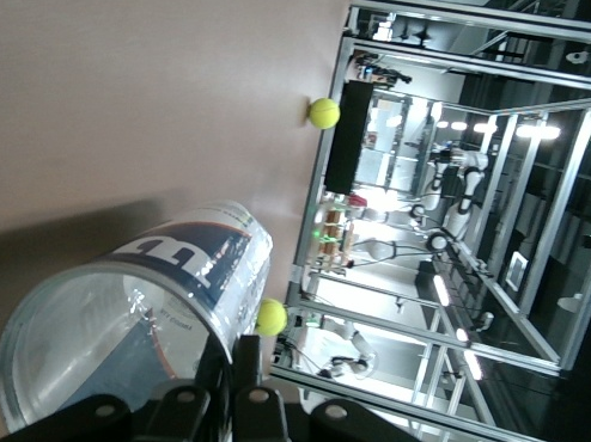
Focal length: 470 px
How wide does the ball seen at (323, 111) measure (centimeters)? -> 6.4 cm
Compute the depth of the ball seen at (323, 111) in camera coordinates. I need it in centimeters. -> 100.0 cm
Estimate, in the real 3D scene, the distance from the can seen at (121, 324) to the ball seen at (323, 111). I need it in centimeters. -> 86.4 cm
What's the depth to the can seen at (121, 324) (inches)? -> 7.7 in
